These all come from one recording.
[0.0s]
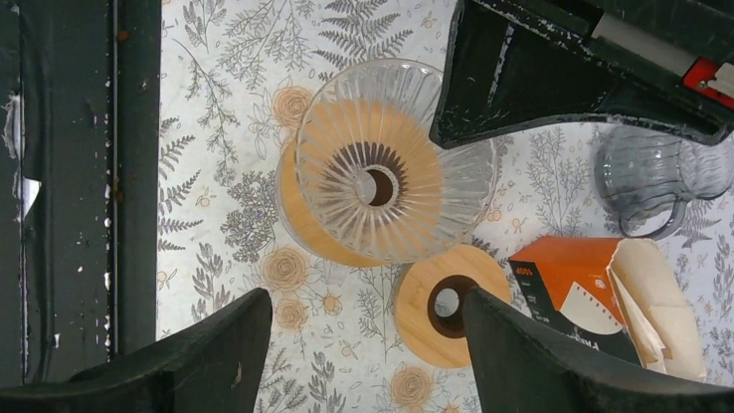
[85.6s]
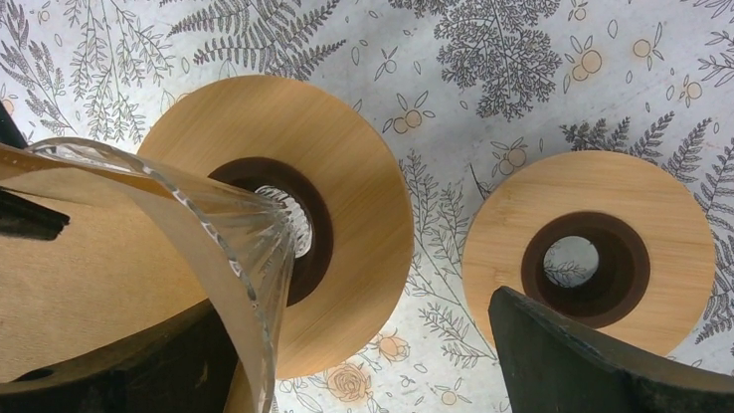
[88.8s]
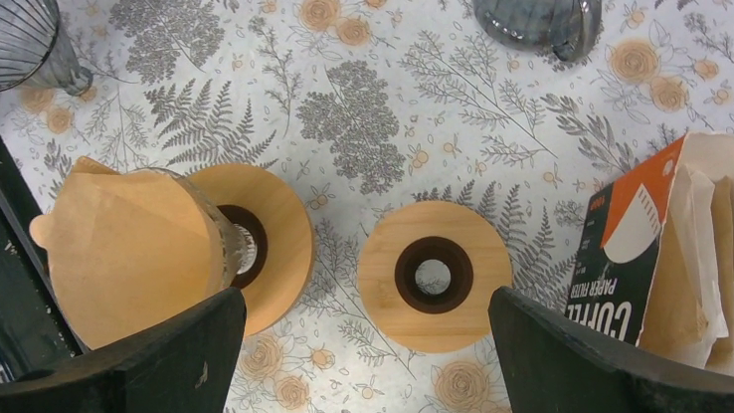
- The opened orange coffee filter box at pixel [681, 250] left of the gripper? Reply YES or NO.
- NO
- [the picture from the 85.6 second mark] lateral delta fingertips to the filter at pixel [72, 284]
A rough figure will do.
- left 3 in
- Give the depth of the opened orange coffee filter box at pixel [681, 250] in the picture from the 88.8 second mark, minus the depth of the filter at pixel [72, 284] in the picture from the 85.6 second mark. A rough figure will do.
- 4 in
